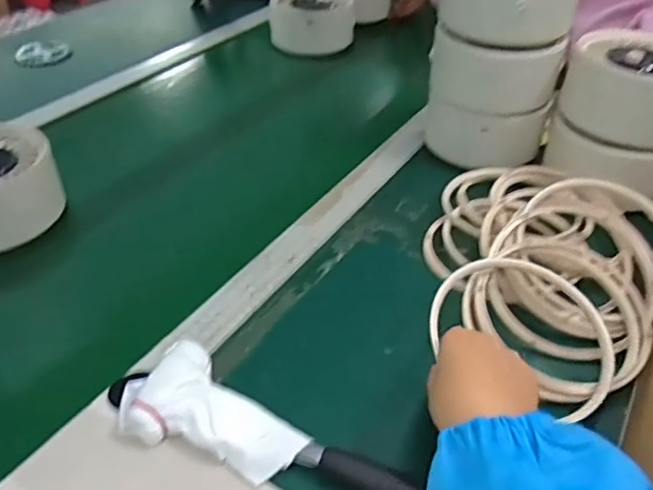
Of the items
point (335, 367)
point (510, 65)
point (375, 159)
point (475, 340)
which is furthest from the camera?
point (375, 159)

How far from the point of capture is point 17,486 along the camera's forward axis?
14.66 inches

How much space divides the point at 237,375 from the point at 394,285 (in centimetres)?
17.0

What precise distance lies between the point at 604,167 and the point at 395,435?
377mm

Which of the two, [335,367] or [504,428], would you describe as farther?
[335,367]

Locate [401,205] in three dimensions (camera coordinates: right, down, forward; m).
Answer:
(0.083, -0.044, 0.637)

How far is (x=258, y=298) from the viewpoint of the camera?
51.8 centimetres

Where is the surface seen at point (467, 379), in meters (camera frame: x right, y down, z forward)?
(0.084, 0.080, 0.345)

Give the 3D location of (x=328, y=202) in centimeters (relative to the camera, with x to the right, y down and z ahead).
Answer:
(0.2, -4.7, 64.1)

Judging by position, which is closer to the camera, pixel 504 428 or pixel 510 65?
pixel 504 428

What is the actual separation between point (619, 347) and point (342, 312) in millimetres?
225

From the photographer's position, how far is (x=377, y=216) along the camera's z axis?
61.9 cm

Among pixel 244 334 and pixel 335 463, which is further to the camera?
pixel 244 334

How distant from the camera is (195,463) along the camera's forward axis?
392 mm

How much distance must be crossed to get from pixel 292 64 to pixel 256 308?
0.65 metres

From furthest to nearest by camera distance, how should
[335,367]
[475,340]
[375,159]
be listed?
[375,159] → [335,367] → [475,340]

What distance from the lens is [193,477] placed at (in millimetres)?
386

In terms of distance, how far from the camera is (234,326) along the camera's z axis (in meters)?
0.49

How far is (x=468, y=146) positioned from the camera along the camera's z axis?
0.67 m

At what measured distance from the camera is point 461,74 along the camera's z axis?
0.65 meters

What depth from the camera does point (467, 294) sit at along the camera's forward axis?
0.48m

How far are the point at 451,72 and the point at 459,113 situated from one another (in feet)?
0.15

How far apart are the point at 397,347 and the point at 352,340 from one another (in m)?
0.04
